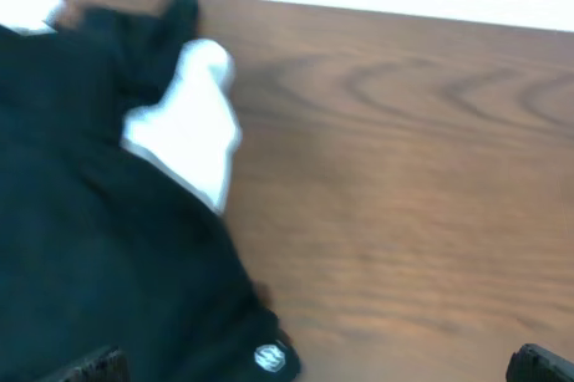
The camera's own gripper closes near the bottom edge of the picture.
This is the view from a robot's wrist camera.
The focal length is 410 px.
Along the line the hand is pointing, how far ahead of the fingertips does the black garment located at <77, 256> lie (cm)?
15.9 centimetres
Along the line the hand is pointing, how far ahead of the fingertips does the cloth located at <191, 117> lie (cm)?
27.6 centimetres
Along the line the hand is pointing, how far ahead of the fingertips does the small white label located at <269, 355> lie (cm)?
16.3 centimetres
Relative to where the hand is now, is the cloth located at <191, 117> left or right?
left
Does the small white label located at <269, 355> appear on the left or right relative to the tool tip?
left
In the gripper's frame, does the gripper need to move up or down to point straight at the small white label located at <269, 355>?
down
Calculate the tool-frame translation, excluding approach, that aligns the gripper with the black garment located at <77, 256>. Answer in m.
left 0.161 metres, down 0.064 metres
